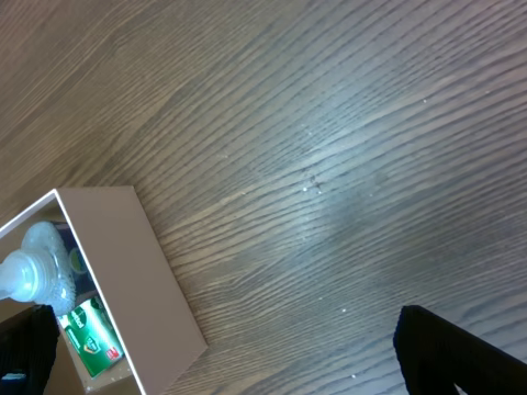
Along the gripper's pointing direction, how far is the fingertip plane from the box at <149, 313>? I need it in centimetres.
16.7 centimetres
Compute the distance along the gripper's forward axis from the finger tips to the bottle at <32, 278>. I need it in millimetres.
153 millimetres
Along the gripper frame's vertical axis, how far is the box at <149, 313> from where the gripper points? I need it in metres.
Down 0.150 metres
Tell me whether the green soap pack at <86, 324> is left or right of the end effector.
Left
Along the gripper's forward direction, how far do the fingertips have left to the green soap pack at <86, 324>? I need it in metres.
0.222 metres
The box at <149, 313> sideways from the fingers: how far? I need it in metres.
Left 0.063 metres
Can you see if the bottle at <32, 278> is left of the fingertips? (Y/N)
Y
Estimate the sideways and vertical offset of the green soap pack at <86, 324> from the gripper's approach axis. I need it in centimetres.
Left 14.9 centimetres; down 21.7 centimetres
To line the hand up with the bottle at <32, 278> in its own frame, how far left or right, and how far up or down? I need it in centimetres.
Left 14.9 centimetres; down 10.3 centimetres
